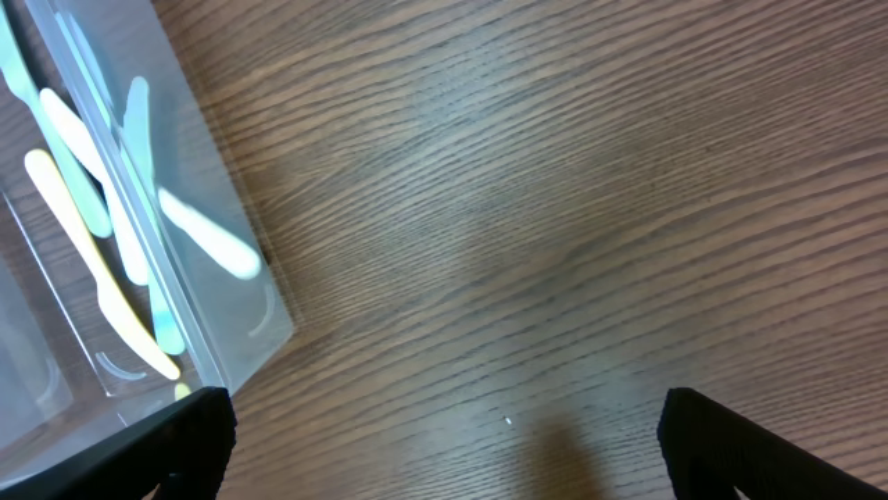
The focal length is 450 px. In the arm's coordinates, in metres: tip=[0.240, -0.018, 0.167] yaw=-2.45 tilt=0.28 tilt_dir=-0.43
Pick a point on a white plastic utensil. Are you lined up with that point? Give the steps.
White plastic utensil: at (42, 168)
Where the gripper would land: (478, 255)
Offset right in the picture ≈ -0.285 m
Offset up in the picture ≈ 0.048 m
Picture right, in the arm's axes = (cos(yaw), sin(yaw)) = (cos(-2.45), sin(-2.45)) = (-0.770, -0.638)
Picture up, in the arm's axes = (-sin(yaw), cos(yaw)) = (0.638, -0.770)
Move = offset right × picture right + offset up × picture up = -0.285 × (-0.770, -0.638) + 0.048 × (0.638, -0.770) = (0.250, 0.145) m
Target = tip + move = (0.240, -0.018) + (0.250, 0.145) = (0.490, 0.127) m
Length of the move = √(0.250² + 0.145²) = 0.289 m
Lined up (within 0.02 m)? 0.289 ≥ 0.02, so no
